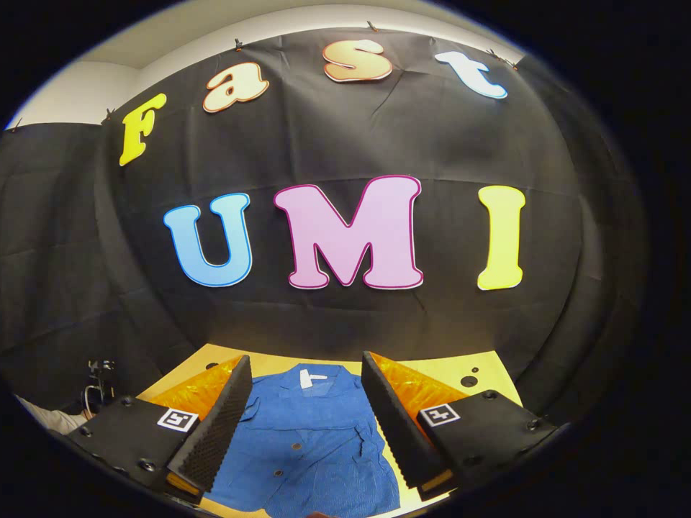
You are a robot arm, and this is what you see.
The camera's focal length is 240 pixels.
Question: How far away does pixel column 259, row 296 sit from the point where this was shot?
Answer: It's roughly 0.683 metres from the lens.

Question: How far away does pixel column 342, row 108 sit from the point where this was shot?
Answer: It's roughly 0.492 metres from the lens.

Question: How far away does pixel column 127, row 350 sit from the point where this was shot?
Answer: It's roughly 0.537 metres from the lens.

